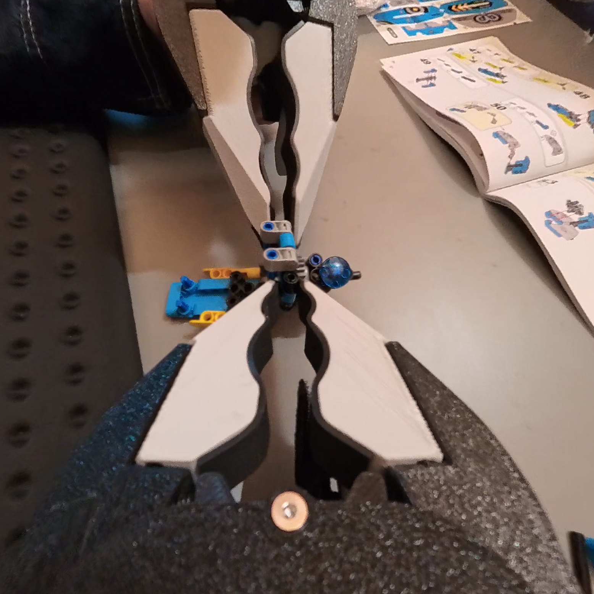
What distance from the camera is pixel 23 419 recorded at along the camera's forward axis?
137 mm

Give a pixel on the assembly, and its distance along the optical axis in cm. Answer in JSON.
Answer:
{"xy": [299, 265], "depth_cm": 14.8}

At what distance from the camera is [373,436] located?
66 millimetres

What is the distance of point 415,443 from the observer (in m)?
0.07

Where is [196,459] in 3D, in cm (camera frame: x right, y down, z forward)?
(-2.1, 3.4, 6.1)

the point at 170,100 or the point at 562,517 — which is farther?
the point at 170,100

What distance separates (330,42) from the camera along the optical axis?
0.15 meters

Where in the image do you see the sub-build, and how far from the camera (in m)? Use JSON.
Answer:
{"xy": [204, 293], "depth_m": 0.191}

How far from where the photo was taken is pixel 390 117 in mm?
281

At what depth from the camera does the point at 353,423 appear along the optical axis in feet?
0.23

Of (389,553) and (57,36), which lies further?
(57,36)

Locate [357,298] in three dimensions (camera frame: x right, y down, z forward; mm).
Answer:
(39, 2, 197)

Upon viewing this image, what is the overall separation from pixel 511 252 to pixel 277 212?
0.536ft

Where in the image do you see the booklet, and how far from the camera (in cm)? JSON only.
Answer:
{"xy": [521, 138], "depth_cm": 23.4}

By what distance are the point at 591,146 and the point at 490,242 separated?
0.396 feet

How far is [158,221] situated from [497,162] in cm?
24.8

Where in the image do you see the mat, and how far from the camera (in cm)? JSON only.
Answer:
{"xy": [18, 305], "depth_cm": 16.4}

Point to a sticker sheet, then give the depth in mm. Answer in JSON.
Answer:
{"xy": [450, 7], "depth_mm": 370}

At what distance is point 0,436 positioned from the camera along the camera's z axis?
133 mm

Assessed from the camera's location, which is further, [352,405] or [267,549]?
[352,405]

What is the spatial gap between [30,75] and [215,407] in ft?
0.87

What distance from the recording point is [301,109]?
15.3 cm
